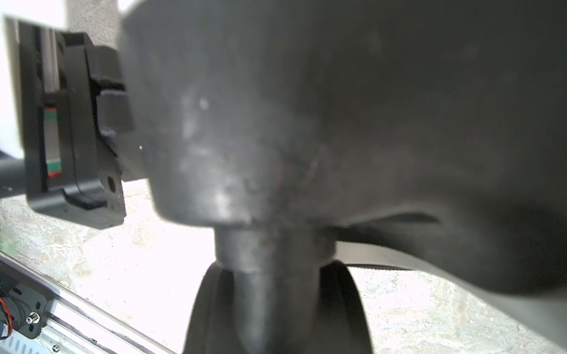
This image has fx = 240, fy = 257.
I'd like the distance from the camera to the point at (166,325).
296 mm.
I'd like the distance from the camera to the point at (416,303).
266 mm.
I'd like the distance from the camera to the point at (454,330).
265 mm.
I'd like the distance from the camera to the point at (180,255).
285 mm.
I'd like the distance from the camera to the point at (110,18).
265 mm.
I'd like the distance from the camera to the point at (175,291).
291 mm.
